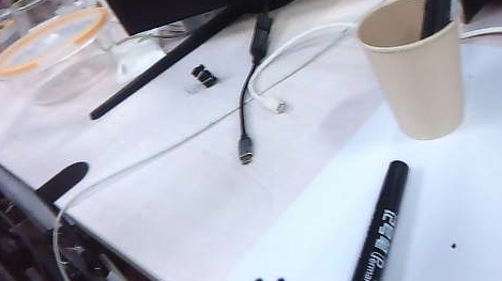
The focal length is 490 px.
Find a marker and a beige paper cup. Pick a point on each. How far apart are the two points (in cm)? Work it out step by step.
Marker: at (363, 279), depth ≈ 28.0 cm
Beige paper cup: at (417, 74), depth ≈ 33.4 cm
Offset in the image plane ≈ 12.8 cm
Depth offset = 33.4 - 28.0 = 5.4 cm
Distance = √(offset in the image plane² + depth offset²) = √(12.8² + 5.4²) = 13.9 cm
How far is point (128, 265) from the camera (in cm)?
39.4
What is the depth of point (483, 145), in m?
0.354
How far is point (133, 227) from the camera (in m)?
0.410
